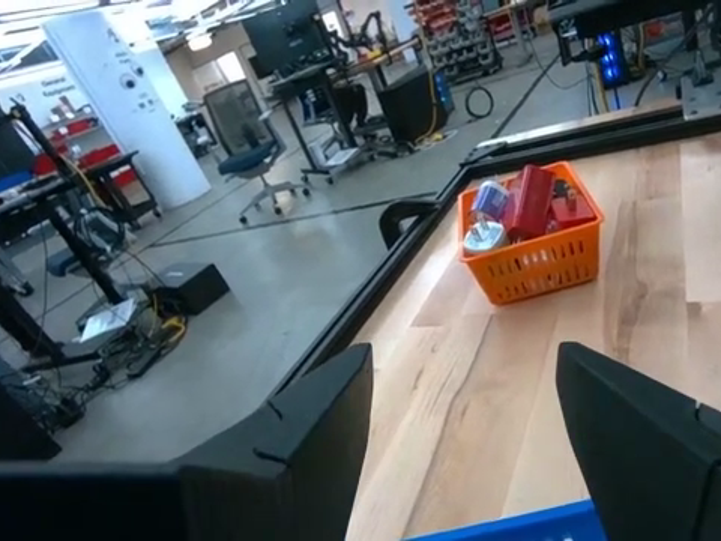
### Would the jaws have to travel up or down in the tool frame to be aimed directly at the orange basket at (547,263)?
Down

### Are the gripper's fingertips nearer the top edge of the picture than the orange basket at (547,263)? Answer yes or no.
No

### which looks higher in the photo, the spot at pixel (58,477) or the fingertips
The fingertips

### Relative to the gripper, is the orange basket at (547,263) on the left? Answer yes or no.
No

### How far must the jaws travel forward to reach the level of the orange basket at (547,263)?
0.265 m

